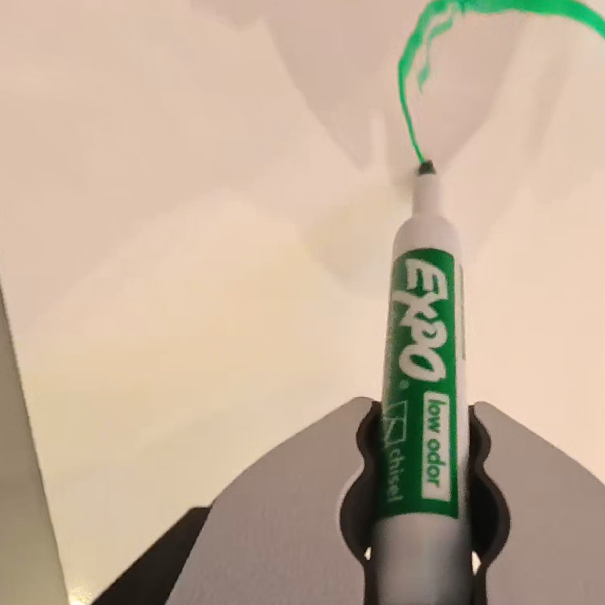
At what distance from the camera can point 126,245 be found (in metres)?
0.174

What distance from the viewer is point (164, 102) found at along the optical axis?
0.163 metres

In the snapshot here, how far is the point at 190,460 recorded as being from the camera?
0.197 meters

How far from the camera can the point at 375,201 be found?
0.562ft

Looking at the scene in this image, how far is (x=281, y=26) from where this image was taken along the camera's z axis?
15.8cm

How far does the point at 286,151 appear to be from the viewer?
0.548ft

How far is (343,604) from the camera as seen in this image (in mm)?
71

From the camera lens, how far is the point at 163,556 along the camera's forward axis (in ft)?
0.277
